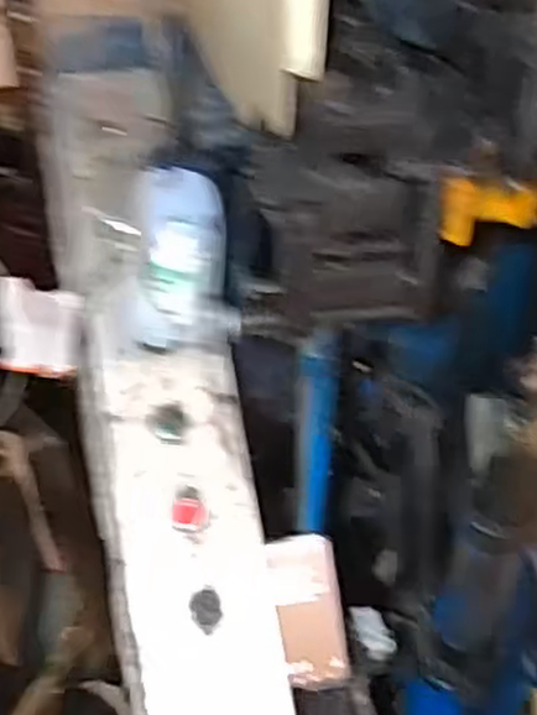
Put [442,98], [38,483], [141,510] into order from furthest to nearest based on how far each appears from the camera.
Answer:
[38,483]
[141,510]
[442,98]

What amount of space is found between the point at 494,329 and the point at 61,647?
746mm

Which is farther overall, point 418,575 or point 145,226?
point 418,575

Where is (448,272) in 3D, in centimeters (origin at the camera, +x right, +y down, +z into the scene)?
(22.6, -10.6, 111.3)

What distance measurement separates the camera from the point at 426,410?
0.963m

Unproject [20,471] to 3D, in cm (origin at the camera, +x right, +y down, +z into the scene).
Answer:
(-45.9, 21.5, 171.2)

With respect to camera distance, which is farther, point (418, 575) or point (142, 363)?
point (418, 575)

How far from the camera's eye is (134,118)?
3.073ft

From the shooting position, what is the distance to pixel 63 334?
86.7cm

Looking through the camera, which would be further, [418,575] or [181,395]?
[418,575]

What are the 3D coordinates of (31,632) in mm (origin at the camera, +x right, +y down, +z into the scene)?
(-359, 421, 1394)

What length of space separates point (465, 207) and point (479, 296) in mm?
454

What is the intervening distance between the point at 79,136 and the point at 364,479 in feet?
2.003

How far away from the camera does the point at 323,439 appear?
2.736 feet

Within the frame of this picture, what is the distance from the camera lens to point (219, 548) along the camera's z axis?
2.823ft

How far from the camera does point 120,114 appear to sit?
937mm

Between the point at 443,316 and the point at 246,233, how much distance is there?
376mm

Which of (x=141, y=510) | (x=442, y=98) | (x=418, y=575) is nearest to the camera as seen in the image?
(x=442, y=98)

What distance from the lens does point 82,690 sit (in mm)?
1089

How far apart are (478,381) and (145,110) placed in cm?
52.3

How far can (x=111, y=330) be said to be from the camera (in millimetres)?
878

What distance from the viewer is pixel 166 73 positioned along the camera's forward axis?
35.74 inches

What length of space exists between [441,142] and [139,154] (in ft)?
1.118
